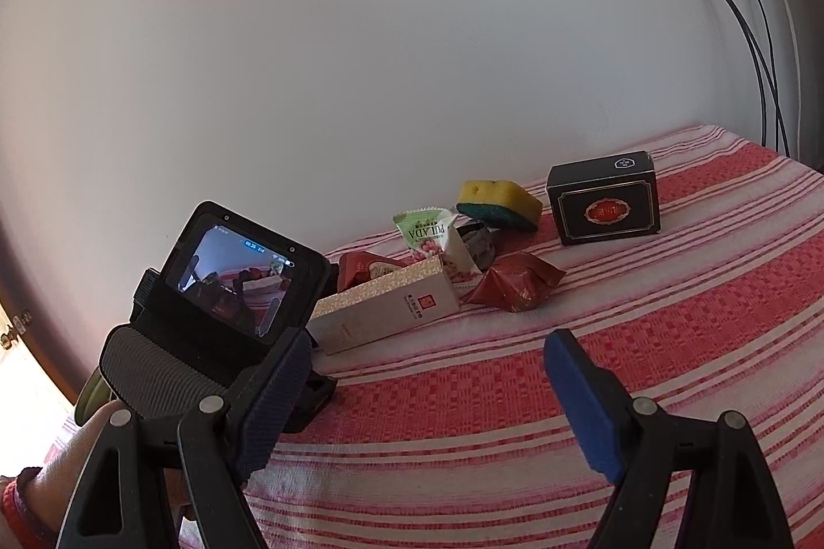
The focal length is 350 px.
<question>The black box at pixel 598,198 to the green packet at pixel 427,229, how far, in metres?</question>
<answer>About 0.136 m.</answer>
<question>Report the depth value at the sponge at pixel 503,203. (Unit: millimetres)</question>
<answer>About 292 mm.</answer>
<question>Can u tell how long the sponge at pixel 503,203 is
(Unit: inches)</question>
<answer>About 3.1 in.</answer>
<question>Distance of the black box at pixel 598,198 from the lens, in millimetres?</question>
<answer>About 246 mm.</answer>
